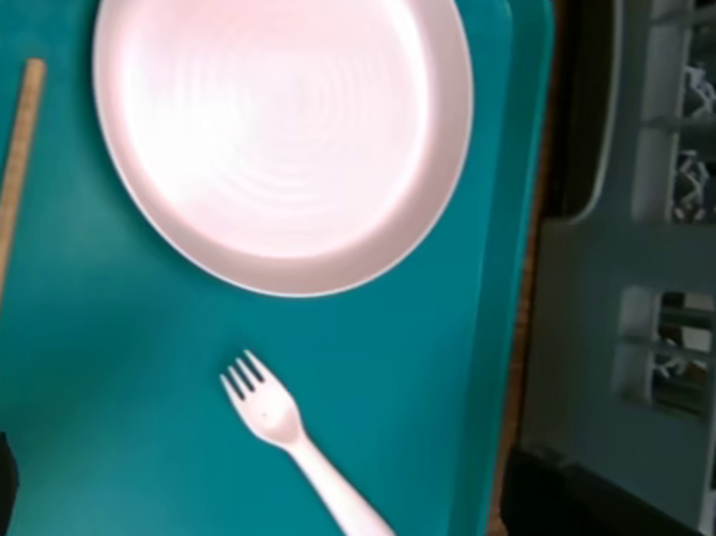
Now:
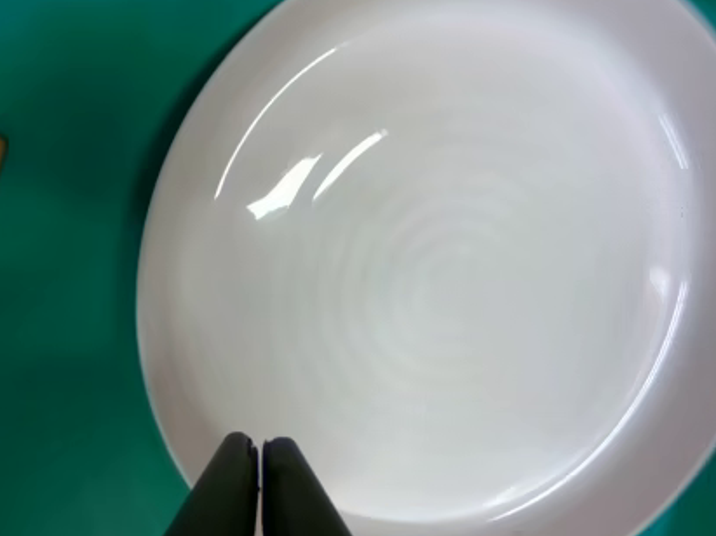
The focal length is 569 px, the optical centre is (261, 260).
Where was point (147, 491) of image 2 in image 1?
[167, 283]
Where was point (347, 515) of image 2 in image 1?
[292, 274]
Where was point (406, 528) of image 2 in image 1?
[328, 275]
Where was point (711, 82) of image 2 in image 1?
out of view
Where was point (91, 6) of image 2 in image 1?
out of view
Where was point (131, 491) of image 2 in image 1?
[158, 284]
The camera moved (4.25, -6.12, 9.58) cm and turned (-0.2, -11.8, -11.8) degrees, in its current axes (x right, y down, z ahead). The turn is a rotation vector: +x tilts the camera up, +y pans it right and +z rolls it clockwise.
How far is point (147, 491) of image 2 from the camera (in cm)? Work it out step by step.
Same point in image 1: (167, 283)
Lens distortion: small
With the camera's turn undone = (167, 283) rotated by (0.2, 11.8, 11.8) degrees = (282, 273)
Disparity in y = 273 - 491 = -218 px
Pixels from centre = 273 - 260 = 13 px
Depth = (focal length * move down - pixels from centre * move ahead) / disparity = (569 * (-6.12) - 13 * 9.58) / (-218) = (-3482.28 - 124.54) / (-218) = -3606.82 / (-218) = 16.5 cm
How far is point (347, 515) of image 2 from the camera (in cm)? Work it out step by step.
Same point in image 1: (292, 274)
Lens distortion: small
With the camera's turn undone = (292, 274) rotated by (0.2, 11.8, 11.8) degrees = (408, 291)
Disparity in y = 291 - 515 = -224 px
Pixels from centre = 291 - 260 = 31 px
Depth = (focal length * move down - pixels from centre * move ahead) / disparity = (569 * (-6.12) - 31 * 9.58) / (-224) = (-3482.28 - 296.98) / (-224) = -3779.26 / (-224) = 16.9 cm
